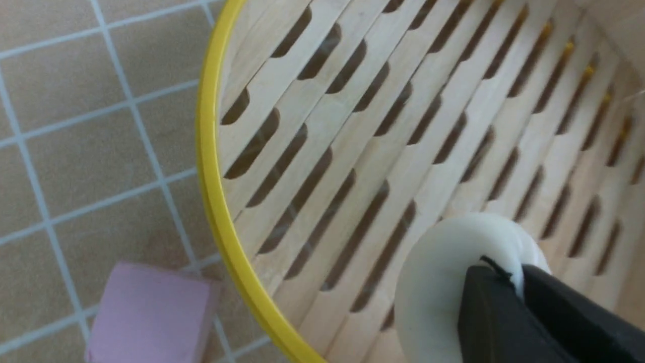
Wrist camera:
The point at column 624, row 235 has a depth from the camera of 21 centimetres.
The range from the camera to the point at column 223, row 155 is 18 centimetres.
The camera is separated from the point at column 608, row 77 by 22 centimetres.
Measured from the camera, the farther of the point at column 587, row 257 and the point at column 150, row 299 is the point at column 587, row 257.
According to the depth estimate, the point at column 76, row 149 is 19 centimetres from the camera.
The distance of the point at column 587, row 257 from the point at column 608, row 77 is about 9 centimetres.
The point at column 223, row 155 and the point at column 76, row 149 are 7 centimetres apart.
